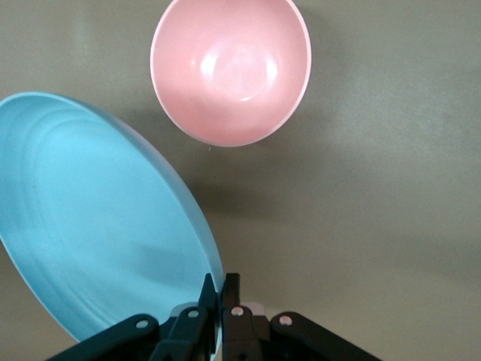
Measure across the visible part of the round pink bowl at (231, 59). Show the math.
Physical size ≈ 13.0 cm
Edges: (151, 73), (309, 73)
Apparent size = 309 - 151 = 158 px
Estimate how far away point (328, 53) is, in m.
0.269
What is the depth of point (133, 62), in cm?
30.7
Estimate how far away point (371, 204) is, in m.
0.290
